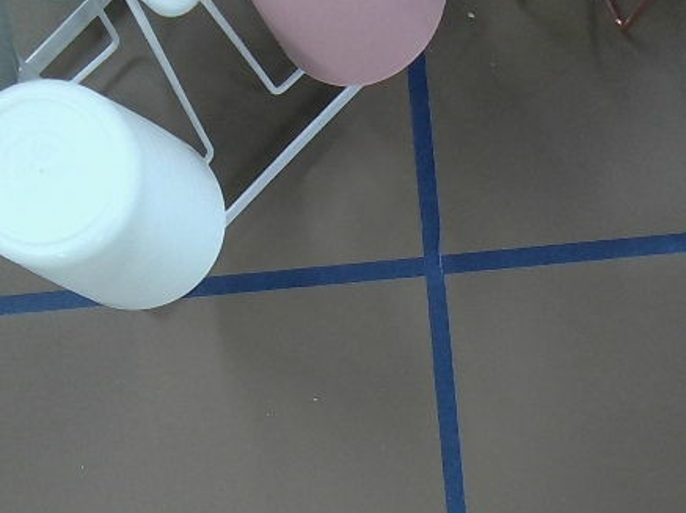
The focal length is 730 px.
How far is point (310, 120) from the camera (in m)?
0.376
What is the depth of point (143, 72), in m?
0.378
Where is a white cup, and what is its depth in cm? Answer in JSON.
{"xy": [87, 195], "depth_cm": 22.2}
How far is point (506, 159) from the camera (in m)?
0.373
